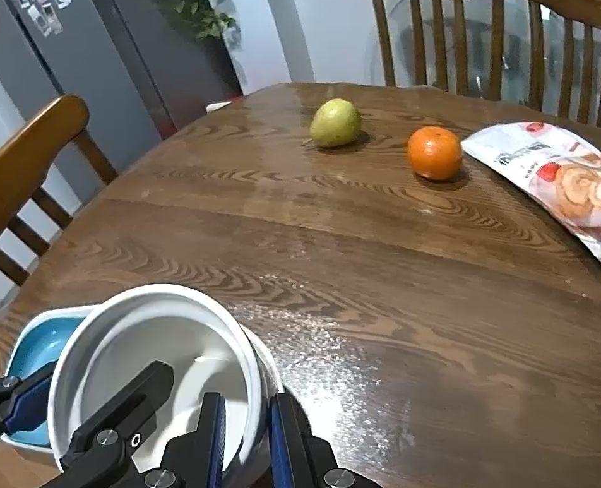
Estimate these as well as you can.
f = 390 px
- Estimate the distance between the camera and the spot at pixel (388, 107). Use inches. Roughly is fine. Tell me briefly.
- 21 in or so.
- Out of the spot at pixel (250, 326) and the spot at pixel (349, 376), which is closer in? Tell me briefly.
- The spot at pixel (349, 376) is nearer.
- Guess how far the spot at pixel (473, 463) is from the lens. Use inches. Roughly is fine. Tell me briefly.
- About 8 in.
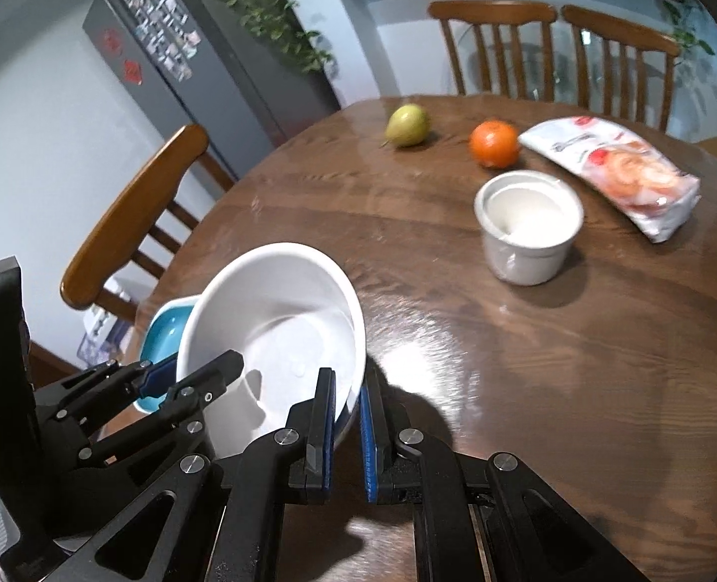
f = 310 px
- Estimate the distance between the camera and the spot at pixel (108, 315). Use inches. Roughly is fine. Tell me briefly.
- 47 in or so.
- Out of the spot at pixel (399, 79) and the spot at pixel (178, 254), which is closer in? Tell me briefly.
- The spot at pixel (178, 254) is nearer.
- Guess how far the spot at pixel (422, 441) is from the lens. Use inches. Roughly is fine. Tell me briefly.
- About 3 in.
